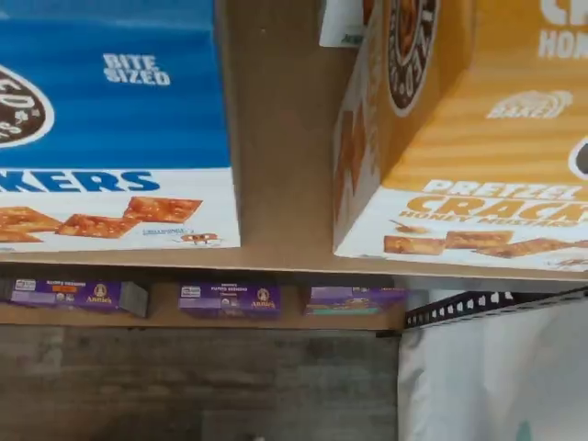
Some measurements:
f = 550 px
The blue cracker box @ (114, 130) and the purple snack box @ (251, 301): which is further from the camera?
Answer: the purple snack box
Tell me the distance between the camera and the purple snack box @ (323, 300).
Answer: 78.5 cm
